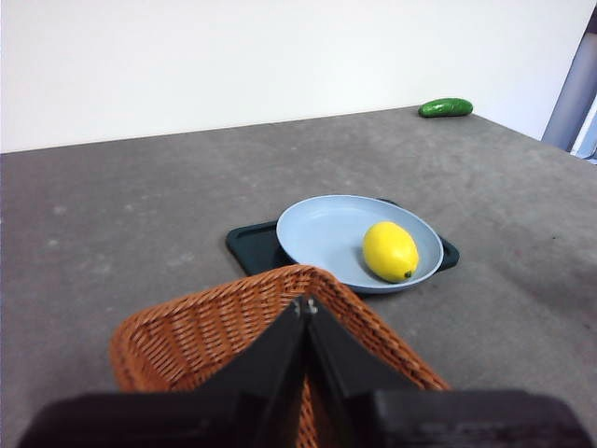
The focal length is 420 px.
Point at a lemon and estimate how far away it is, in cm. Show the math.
Location: (390, 254)
Opposite edges: (364, 236), (416, 267)
Size in the image = √((416 - 364)² + (267 - 236)²) = 61 px
Actual size ≈ 6.6 cm
Distance = focal length · actual size / size in the image = 420 · 6.6 / 61 = 45.4 cm
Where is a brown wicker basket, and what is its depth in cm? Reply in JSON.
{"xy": [171, 345], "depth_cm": 34.0}
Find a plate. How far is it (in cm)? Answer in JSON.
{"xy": [320, 231], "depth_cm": 55.8}
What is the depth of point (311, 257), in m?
0.508
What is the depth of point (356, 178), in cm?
72.0
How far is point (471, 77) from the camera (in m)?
1.125
